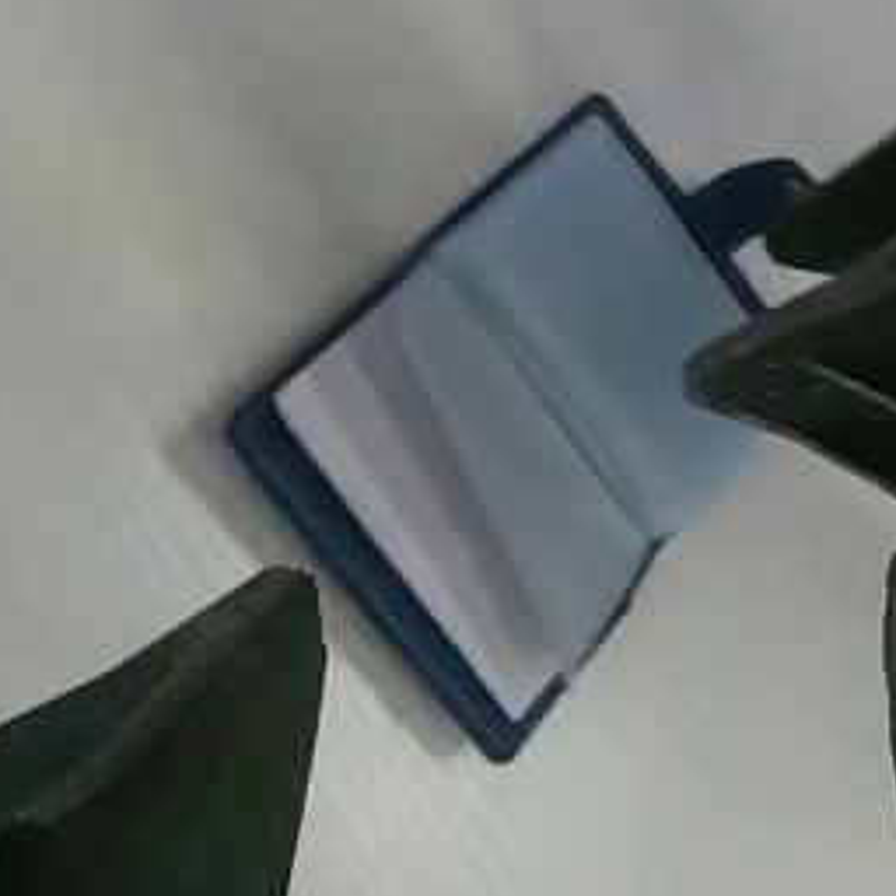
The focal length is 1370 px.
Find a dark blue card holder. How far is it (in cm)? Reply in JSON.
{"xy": [488, 446], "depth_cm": 34.2}
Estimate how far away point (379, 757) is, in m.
0.317
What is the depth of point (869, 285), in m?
0.274
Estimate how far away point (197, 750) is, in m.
0.102
